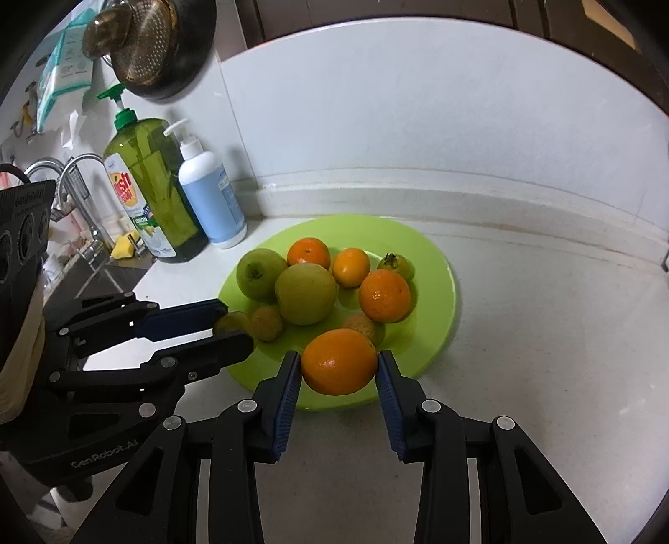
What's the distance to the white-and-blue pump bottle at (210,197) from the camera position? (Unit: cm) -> 27.3 cm
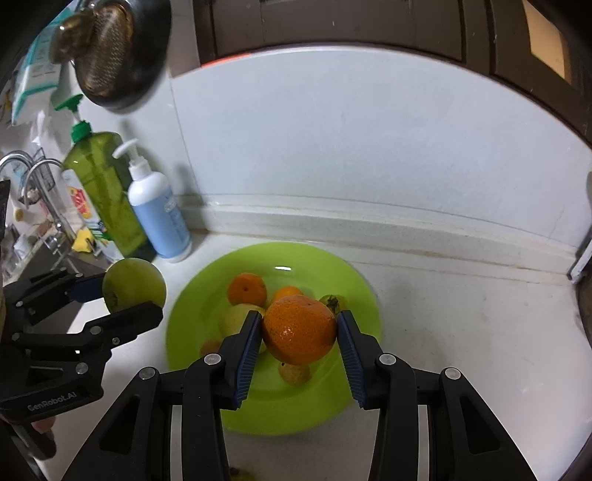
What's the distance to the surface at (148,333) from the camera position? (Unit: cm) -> 22.2 cm
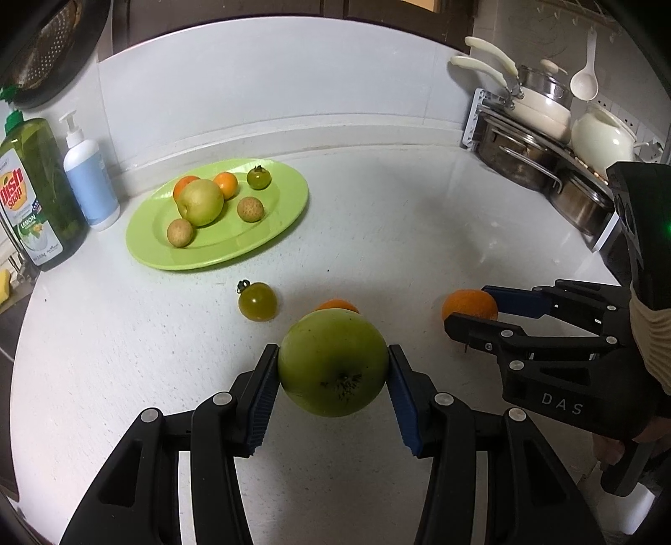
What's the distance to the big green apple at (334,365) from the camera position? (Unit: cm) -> 9.2 cm
